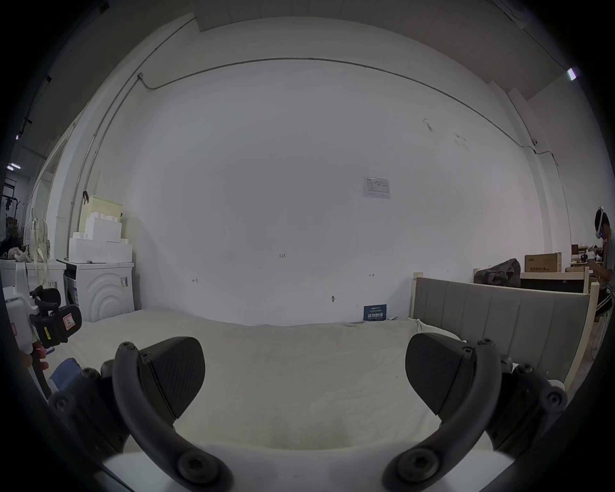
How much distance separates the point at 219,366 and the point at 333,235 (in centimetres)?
99.1

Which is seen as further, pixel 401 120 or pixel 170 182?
pixel 401 120

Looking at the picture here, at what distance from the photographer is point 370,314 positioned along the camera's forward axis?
1.173m

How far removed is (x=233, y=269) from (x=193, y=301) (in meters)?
0.414

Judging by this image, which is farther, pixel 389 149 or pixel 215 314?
pixel 389 149

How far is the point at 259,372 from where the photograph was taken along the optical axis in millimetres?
554

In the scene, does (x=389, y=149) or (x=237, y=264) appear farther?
(x=389, y=149)

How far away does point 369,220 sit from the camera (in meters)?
1.223

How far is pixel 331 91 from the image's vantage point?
4.230 ft

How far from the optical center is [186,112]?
122.0 cm

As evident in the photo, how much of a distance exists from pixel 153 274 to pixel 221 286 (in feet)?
2.152

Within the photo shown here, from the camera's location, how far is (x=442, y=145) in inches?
52.32

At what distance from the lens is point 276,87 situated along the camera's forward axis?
4.155 feet

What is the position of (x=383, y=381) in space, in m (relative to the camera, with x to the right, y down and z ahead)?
(0.262, 0.466, 0.477)

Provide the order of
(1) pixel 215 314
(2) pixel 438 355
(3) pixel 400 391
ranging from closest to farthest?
1. (2) pixel 438 355
2. (3) pixel 400 391
3. (1) pixel 215 314

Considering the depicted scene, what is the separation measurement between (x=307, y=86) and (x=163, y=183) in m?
1.572

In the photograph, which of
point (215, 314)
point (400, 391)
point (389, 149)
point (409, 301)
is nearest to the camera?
point (400, 391)

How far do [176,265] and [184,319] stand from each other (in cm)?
40.8

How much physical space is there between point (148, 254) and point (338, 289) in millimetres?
1525

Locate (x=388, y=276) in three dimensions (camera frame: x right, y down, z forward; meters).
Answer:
(0.572, 0.211, 1.201)

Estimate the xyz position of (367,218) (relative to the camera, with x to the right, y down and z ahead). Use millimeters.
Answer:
(419, -193, 1224)

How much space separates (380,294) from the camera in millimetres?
1189

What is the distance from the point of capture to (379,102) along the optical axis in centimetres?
131.4
